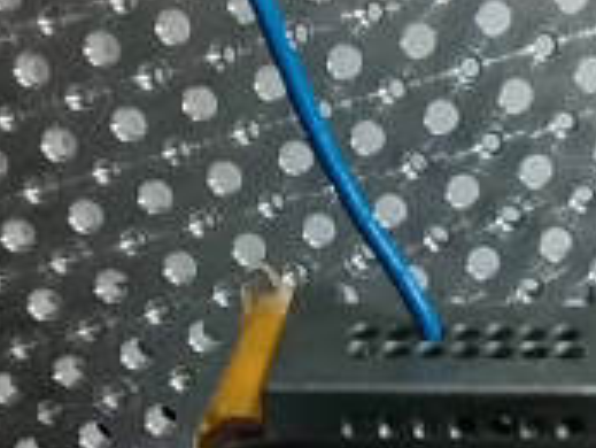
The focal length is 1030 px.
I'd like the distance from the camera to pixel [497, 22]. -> About 10.1 in
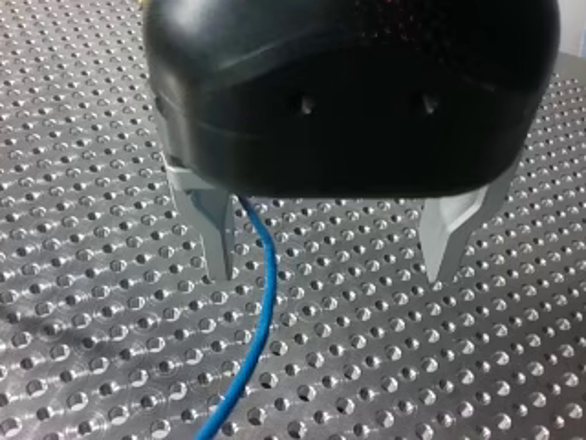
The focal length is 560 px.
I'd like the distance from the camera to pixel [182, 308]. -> About 11.8 in
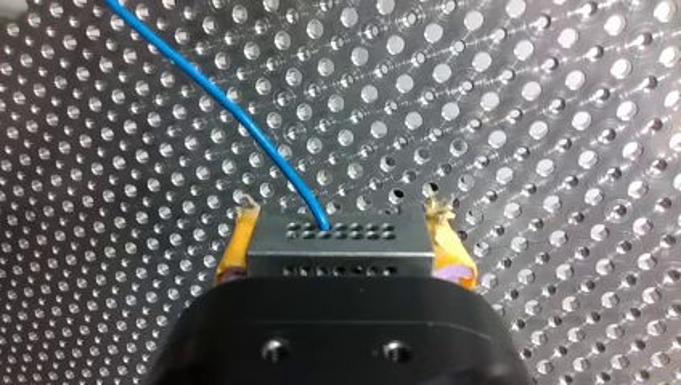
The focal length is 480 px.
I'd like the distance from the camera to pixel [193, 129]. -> About 12.0 in
